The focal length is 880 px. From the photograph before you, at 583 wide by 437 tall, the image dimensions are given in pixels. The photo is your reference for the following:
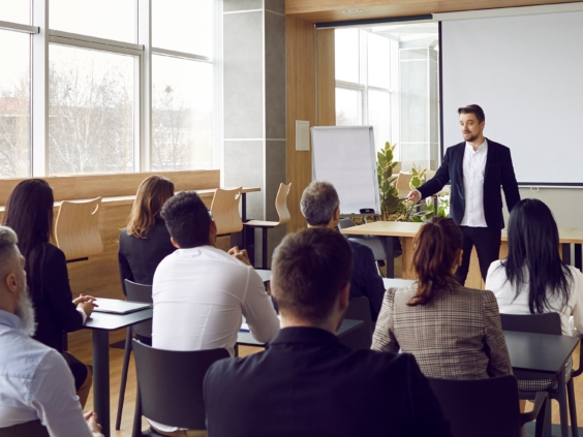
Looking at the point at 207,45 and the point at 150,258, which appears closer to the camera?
the point at 150,258

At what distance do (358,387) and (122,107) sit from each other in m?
6.59

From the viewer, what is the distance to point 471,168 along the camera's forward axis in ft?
18.3

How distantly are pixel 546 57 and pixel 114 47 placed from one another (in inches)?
151

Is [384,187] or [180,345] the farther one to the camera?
[384,187]

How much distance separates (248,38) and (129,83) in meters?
1.39

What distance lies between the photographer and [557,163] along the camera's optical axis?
7976 mm

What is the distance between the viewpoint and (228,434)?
163cm

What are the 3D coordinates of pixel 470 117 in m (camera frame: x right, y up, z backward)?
(1.09, 0.62, -5.45)

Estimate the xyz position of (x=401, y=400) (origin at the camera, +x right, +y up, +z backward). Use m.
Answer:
(0.19, -0.31, -1.53)

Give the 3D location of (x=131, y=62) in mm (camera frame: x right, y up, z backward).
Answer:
(-1438, 1404, -7885)

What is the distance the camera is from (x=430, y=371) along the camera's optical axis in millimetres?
2520

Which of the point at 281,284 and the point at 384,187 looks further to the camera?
the point at 384,187

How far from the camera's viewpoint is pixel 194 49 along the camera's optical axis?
28.6 feet

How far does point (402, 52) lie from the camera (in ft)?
33.5

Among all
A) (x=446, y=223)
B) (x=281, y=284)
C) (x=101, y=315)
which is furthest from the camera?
(x=101, y=315)

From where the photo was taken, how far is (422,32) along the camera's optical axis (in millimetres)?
9566

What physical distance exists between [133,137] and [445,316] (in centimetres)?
586

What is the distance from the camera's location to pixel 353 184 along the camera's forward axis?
6904 millimetres

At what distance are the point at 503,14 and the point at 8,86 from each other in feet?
14.5

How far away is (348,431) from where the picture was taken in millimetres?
1529

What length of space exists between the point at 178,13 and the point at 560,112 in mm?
3652

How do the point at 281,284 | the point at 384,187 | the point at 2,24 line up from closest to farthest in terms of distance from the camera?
the point at 281,284 → the point at 2,24 → the point at 384,187
